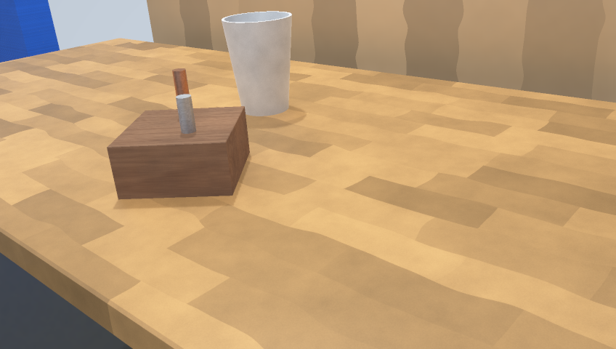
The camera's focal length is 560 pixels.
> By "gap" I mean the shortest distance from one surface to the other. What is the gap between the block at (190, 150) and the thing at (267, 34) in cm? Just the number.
11.3
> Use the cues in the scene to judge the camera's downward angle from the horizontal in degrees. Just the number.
24
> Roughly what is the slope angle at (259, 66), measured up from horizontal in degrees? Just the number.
84
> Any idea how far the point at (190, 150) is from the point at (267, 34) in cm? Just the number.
22.6
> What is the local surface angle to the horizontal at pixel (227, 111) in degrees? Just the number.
0
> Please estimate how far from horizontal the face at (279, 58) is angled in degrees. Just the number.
84
